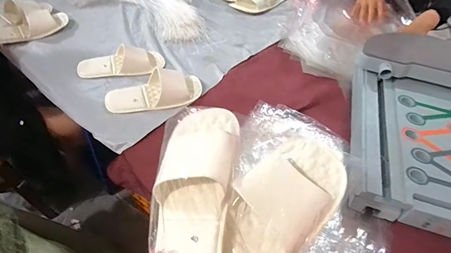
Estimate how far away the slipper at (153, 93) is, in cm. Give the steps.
Edges: (104, 97), (202, 85)
Real size across the line of sight ≈ 23.9 cm
Size in the image = sqrt((202 - 104)^2 + (97 - 85)^2) = 99 px
Focal length ≈ 300 px
Depth = focal length * real size / size in the image = 300 * 23.9 / 99 = 72.4 cm
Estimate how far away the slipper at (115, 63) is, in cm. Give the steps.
Edges: (77, 66), (165, 60)
Real size across the line of sight ≈ 23.5 cm
Size in the image = sqrt((165 - 77)^2 + (66 - 60)^2) = 88 px
Depth = focal length * real size / size in the image = 300 * 23.5 / 88 = 80.1 cm
